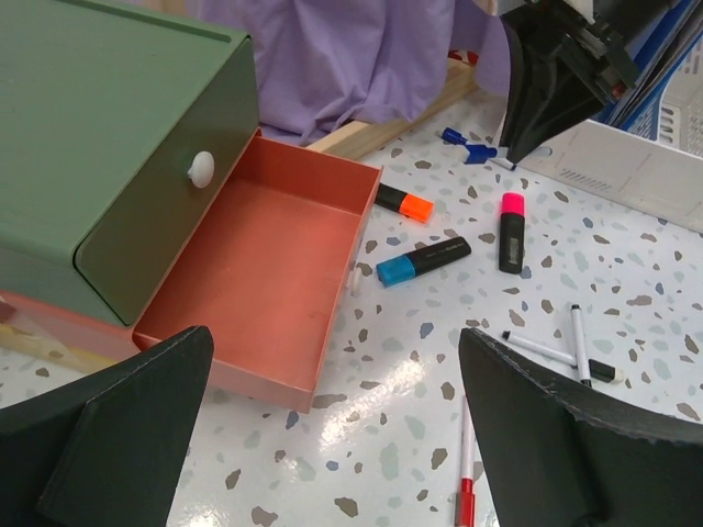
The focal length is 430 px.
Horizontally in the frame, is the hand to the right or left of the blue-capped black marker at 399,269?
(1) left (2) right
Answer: 1
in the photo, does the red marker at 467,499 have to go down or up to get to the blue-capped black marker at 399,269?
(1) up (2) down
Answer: 1
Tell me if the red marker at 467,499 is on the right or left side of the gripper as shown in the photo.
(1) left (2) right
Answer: 2
